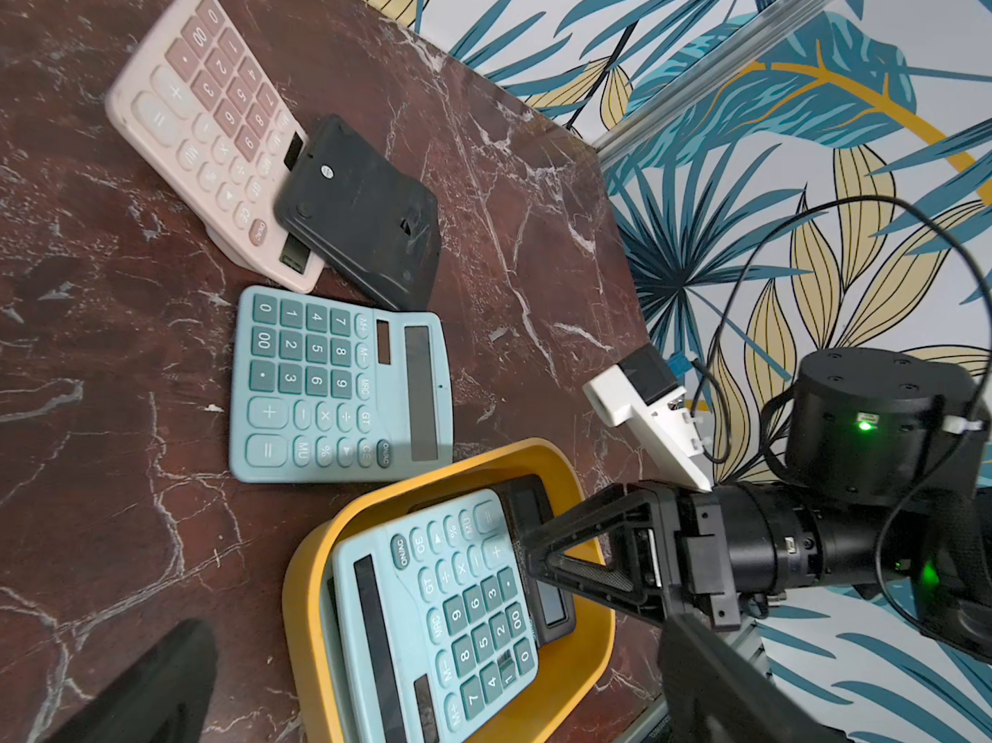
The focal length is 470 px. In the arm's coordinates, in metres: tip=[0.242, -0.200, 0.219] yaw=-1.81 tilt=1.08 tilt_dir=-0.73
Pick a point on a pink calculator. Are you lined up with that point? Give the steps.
Pink calculator: pixel (194, 103)
Going straight down, the gripper lands at: (166, 614)
Gap right in the image ≈ -0.053 m, ignoring height (the point only appears right of the landing spot because of the viewpoint)
Gap up in the image ≈ 0.251 m
Image right, in the arm's axes = (cos(yaw), sin(yaw)) = (cos(-1.81), sin(-1.81)) = (-0.237, -0.972)
Image up, in the arm's axes = (-sin(yaw), cos(yaw)) = (0.972, -0.237)
Move = gap right × image right + gap up × image up = -0.053 × (-0.237, -0.972) + 0.251 × (0.972, -0.237) = (0.257, -0.008) m
Goal = tip + move = (0.242, -0.200) + (0.257, -0.008) = (0.499, -0.208) m
Length of the move = √(0.257² + (-0.008)²) = 0.257 m
Lined up (within 0.02 m)? 0.257 ≥ 0.02, so no
